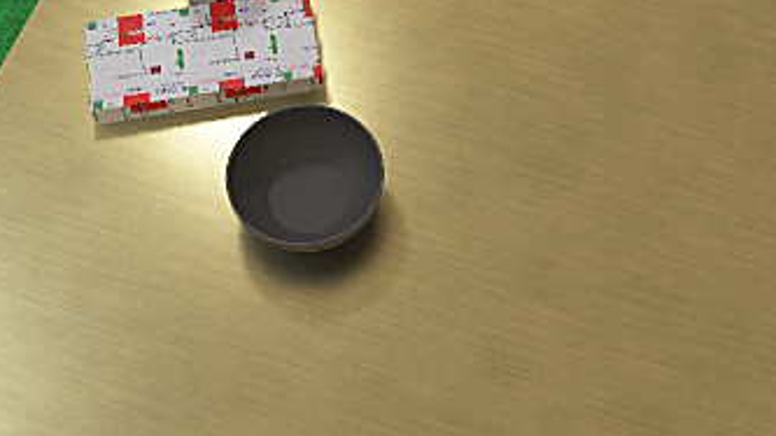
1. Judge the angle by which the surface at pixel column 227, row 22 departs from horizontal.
about 0°
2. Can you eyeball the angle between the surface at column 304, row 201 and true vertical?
about 90°
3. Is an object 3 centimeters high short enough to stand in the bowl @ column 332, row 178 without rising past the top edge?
yep
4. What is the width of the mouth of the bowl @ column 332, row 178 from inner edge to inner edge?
about 14 centimeters
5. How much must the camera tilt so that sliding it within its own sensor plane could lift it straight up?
about 65°
